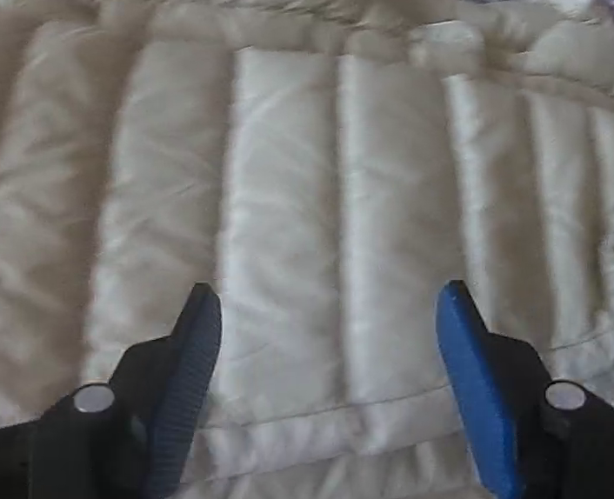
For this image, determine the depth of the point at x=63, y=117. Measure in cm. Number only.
19.4
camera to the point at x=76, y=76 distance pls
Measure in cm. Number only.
20.0
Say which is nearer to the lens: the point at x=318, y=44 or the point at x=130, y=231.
point at x=130, y=231
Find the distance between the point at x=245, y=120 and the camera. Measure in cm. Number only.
20.9
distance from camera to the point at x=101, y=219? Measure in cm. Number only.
18.7
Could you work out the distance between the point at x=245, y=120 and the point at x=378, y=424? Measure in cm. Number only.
12.9
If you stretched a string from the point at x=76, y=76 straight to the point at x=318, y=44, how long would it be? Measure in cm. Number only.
11.4
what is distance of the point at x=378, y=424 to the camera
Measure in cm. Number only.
19.5
